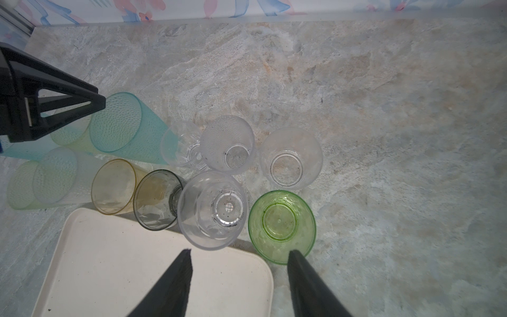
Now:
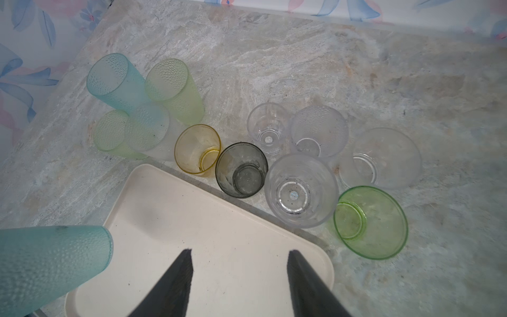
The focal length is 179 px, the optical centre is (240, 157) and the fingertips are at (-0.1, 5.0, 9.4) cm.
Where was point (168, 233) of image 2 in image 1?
[113, 275]
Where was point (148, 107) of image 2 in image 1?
[55, 153]
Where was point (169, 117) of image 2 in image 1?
[77, 161]
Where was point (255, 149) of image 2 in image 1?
[171, 174]
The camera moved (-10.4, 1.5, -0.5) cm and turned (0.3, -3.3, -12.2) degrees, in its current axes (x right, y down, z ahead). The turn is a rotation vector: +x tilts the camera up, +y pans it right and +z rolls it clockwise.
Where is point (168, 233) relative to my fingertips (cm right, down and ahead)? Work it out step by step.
In image 1: (113, 275)
Lens distortion: small
With the camera's turn undone = (113, 275) rotated by (-0.3, 3.3, 12.2) degrees = (107, 244)
Shift in x = 107 − 168 = -61 px
Pixels from centre = 107 − 240 = -133 px
Depth = (focal length × move right − pixels from centre × move ahead) / shift = (179 × (-10.4) − (-133) × (-0.5)) / (-61) = (-1861.6 − 66.5) / (-61) = -1928.1 / (-61) = 31.6 cm
Right of the camera ≈ -12.6 cm
Down from the camera ≈ 12.5 cm
From the fingertips = (right, down, depth) − fingertips = (-12.6, 12.5, 31.6) − (-0.1, 5.0, 9.4) = (-12.5, 7.5, 22.2) cm
Between the fingers? no
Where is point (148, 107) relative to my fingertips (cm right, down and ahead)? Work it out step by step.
In image 1: (55, 153)
Lens distortion: small
With the camera's turn undone = (55, 153) rotated by (-0.3, 3.3, 12.2) degrees = (80, 118)
Shift in x = 80 − 148 = -68 px
Pixels from centre = 80 − 240 = -160 px
Depth = (focal length × move right − pixels from centre × move ahead) / shift = (179 × (-10.4) − (-160) × (-0.5)) / (-68) = (-1861.6 − 80) / (-68) = -1941.6 / (-68) = 28.6 cm
Right of the camera ≈ -14.7 cm
Down from the camera ≈ -7.6 cm
From the fingertips = (right, down, depth) − fingertips = (-14.7, -7.6, 28.6) − (-0.1, 5.0, 9.4) = (-14.6, -12.6, 19.2) cm
Between the fingers? no
